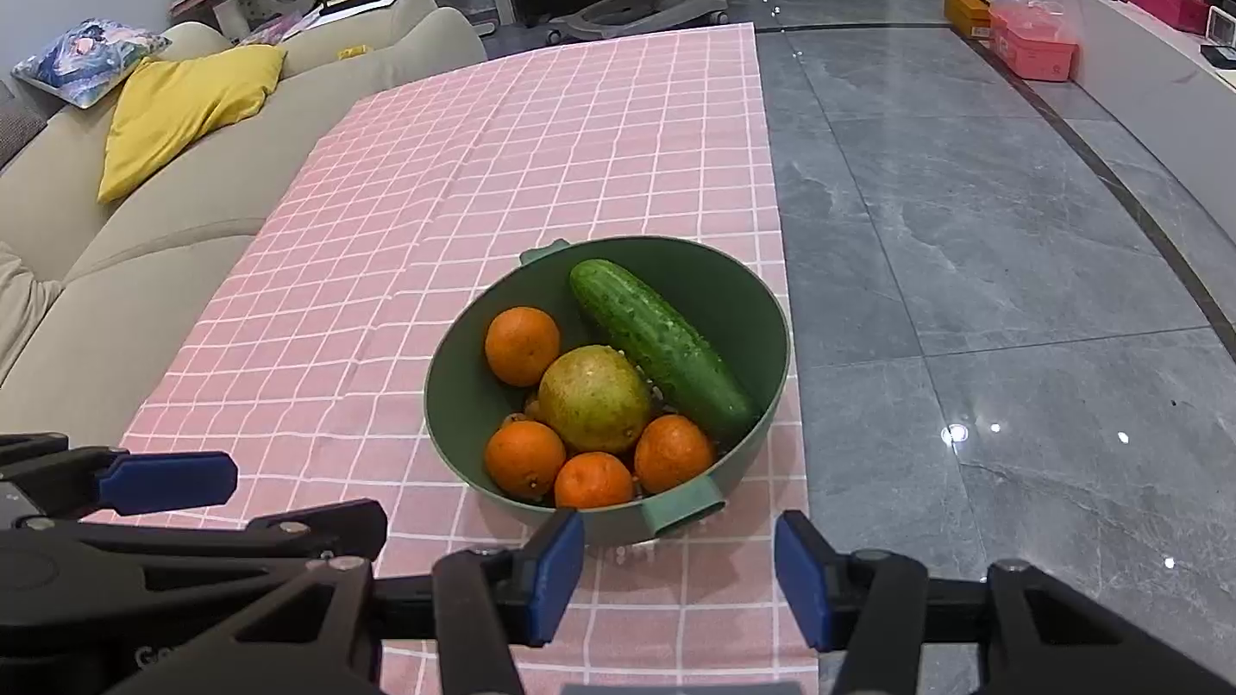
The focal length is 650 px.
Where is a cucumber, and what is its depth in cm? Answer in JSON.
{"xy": [639, 324], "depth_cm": 36.3}
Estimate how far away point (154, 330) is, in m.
0.592
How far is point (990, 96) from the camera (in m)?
1.528
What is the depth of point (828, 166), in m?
1.345
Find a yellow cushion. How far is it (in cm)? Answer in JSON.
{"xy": [170, 106], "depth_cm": 99.4}
